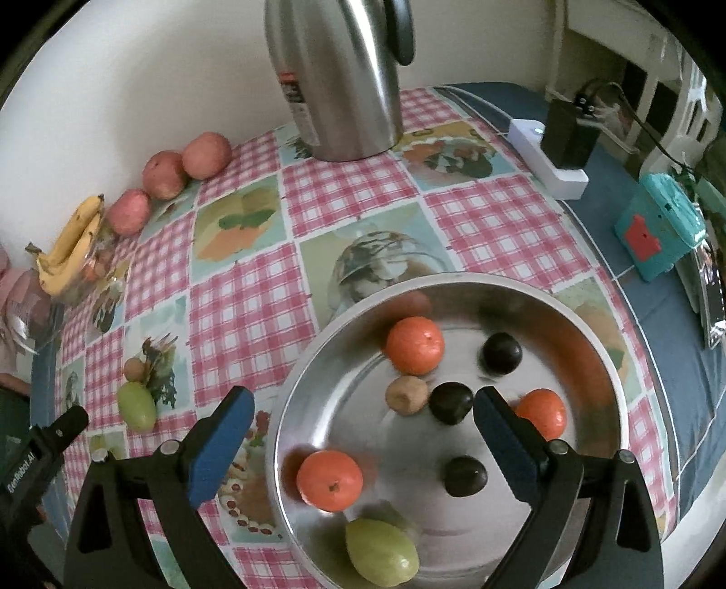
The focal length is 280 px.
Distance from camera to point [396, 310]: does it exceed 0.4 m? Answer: No.
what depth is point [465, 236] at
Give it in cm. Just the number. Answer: 21.4
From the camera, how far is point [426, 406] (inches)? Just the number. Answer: 6.8
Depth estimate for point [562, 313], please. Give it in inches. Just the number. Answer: 5.7
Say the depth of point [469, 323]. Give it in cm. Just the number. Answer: 18.0
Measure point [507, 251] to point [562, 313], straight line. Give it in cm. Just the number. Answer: 7.7
